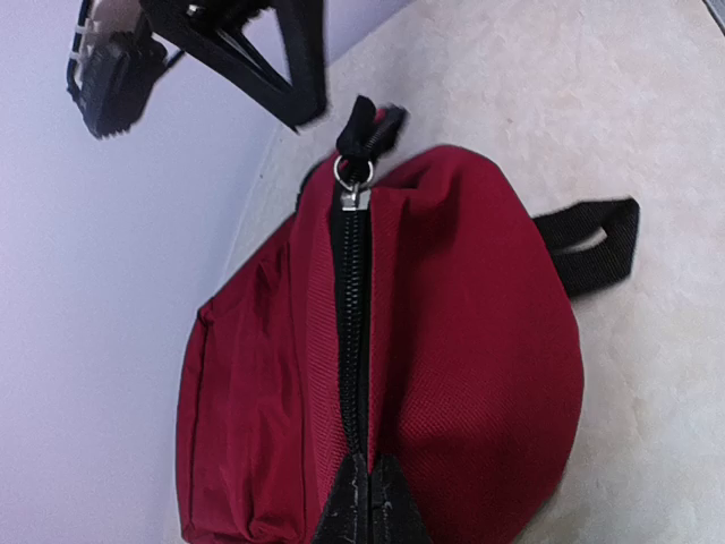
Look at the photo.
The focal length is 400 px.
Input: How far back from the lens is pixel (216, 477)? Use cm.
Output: approx. 31.5 cm
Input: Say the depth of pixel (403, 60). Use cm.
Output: approx. 43.7 cm
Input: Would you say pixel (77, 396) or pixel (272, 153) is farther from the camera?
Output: pixel (272, 153)
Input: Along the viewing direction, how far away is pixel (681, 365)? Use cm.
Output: approx. 13.2 cm
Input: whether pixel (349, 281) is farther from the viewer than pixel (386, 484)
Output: yep
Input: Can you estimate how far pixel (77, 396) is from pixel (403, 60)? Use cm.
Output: approx. 67.7 cm
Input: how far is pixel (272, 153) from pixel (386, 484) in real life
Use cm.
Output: approx. 70.4 cm
